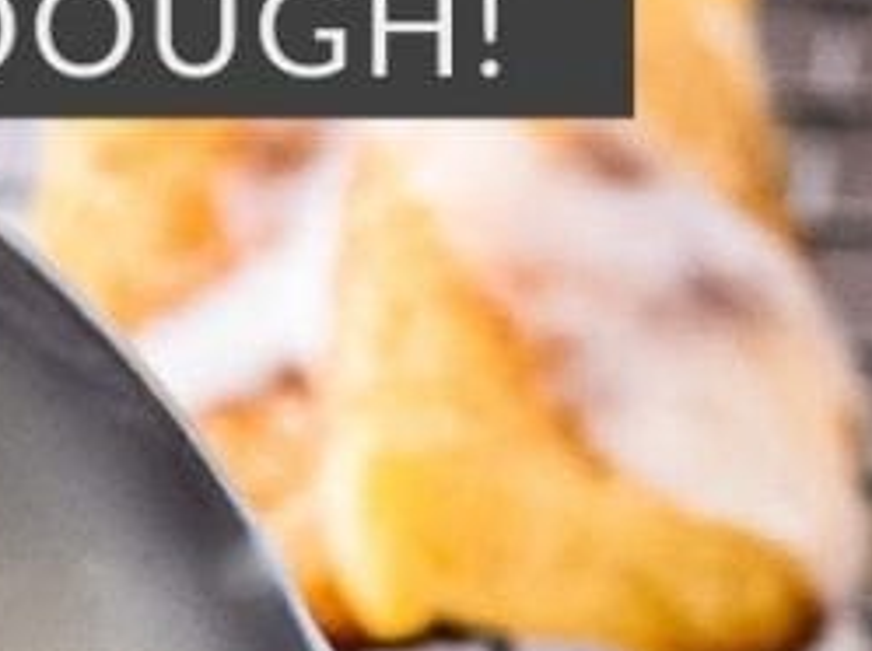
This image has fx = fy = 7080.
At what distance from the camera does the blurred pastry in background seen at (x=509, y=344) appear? 48.3 centimetres
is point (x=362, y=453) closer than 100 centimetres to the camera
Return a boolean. True
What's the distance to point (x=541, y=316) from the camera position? 48.5 centimetres
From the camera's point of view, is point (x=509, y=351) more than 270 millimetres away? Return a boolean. True
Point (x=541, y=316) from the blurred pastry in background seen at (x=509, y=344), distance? 0.3 centimetres
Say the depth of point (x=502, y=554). 48.3 centimetres
